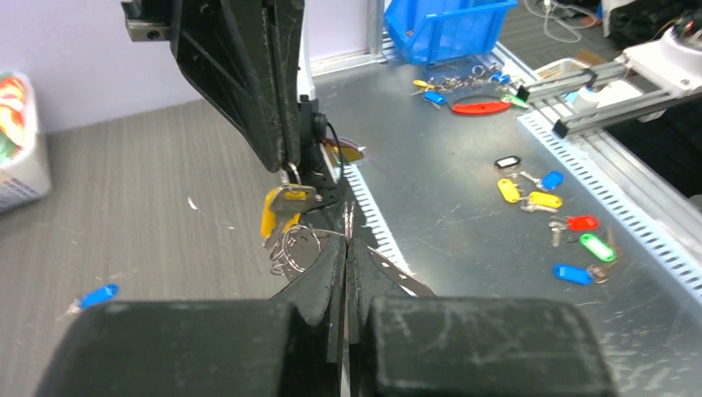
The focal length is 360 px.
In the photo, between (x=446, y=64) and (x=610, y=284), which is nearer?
(x=610, y=284)

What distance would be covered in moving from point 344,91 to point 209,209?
37.5cm

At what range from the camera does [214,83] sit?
0.619ft

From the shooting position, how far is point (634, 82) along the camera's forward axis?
29.40 inches

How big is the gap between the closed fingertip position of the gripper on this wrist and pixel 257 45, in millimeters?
93

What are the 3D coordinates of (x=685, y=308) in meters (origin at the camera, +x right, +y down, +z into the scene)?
(0.433, 0.140, 0.459)

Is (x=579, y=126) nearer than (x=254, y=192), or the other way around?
(x=254, y=192)

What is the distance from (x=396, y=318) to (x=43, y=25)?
836 mm

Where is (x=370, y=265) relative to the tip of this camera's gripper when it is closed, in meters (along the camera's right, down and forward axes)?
(0.008, 0.002, -0.042)

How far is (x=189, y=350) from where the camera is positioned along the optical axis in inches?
1.25

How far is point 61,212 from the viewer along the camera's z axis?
22.88 inches

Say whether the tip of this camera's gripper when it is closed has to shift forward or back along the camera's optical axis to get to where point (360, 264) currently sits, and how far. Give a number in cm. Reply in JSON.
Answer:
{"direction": "back", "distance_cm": 4.0}

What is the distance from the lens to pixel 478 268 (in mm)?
500

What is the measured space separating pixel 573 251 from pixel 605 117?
31.4 cm

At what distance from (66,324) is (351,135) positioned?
1.698ft

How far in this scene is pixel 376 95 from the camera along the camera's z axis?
0.75 meters

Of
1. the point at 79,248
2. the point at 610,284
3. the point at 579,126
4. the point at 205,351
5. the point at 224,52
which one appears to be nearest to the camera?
the point at 205,351

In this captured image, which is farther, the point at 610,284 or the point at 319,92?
the point at 319,92

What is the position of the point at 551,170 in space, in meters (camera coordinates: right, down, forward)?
(0.343, -0.051, 0.607)

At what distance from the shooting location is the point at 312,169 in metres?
0.60

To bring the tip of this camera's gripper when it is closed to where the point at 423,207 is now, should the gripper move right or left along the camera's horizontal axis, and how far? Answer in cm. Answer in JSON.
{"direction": "right", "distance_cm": 11.8}

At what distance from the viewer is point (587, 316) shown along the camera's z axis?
455 millimetres

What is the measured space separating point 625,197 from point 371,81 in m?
0.52

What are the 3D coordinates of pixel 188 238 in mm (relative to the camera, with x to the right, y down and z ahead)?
(-249, 58, 546)

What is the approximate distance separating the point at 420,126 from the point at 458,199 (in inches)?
7.15

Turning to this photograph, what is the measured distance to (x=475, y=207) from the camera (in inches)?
22.20

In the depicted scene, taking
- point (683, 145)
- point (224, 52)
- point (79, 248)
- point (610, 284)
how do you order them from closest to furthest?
point (224, 52), point (610, 284), point (79, 248), point (683, 145)
